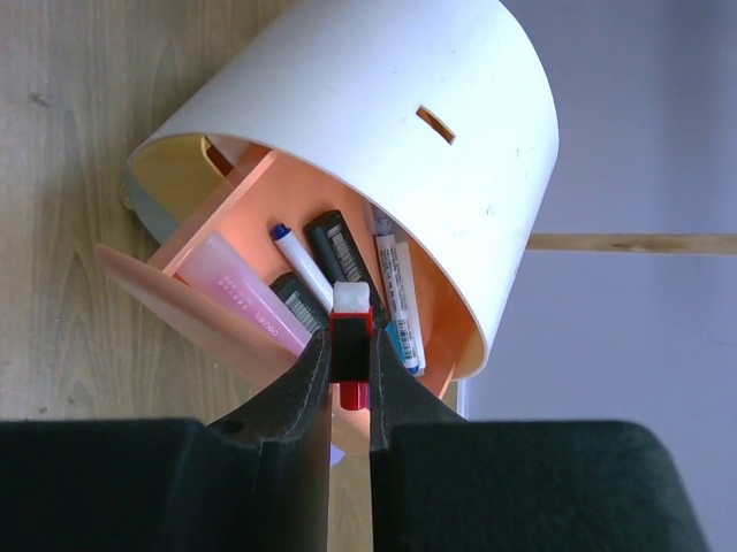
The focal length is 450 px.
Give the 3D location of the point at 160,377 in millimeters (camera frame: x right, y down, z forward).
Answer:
(-169, 80, 360)

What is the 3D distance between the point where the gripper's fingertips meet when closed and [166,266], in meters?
0.070

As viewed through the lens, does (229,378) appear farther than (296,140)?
Yes

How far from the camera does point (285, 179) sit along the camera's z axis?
21.7 cm

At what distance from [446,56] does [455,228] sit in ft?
0.294

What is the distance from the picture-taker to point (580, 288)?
618 mm

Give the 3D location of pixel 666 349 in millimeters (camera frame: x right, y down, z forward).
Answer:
(364, 87, 553)

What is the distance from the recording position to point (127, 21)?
0.326 metres

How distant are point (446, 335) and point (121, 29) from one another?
321 mm

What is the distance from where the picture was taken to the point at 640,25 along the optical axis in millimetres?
563

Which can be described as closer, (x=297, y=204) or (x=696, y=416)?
(x=297, y=204)

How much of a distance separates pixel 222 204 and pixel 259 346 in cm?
5.7

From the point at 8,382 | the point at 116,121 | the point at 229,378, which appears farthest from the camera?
the point at 229,378

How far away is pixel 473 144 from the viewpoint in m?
0.221

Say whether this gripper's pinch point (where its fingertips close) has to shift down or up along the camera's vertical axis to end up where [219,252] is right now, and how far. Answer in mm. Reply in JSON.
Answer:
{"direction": "up", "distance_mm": 30}

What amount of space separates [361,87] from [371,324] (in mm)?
117

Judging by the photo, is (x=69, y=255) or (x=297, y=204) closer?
(x=297, y=204)

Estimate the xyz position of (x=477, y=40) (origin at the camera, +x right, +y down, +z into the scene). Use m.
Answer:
(0.056, -0.126, 0.237)

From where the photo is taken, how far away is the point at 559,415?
2.097 ft

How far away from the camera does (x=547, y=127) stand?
0.927ft

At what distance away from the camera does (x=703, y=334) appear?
529 mm

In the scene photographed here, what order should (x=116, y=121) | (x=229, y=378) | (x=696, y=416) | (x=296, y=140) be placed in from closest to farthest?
(x=296, y=140) → (x=116, y=121) → (x=229, y=378) → (x=696, y=416)

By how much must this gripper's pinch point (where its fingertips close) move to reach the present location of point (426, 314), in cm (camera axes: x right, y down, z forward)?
(4.4, 0.6, 16.6)

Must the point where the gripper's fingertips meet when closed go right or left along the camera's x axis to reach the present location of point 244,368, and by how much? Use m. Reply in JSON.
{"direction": "left", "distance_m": 0.044}

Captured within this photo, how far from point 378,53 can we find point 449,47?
0.040m

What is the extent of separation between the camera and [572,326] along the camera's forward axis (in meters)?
0.626

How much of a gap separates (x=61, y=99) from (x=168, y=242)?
21.0 centimetres
